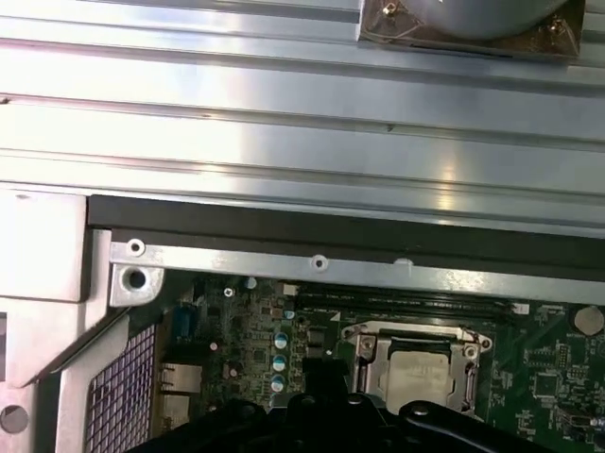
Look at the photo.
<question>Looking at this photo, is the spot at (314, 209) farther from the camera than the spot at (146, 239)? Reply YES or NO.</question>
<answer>YES</answer>
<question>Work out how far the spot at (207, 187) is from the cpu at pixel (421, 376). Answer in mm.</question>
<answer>200 millimeters</answer>
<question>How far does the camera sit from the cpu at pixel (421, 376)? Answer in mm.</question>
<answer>248 millimeters</answer>
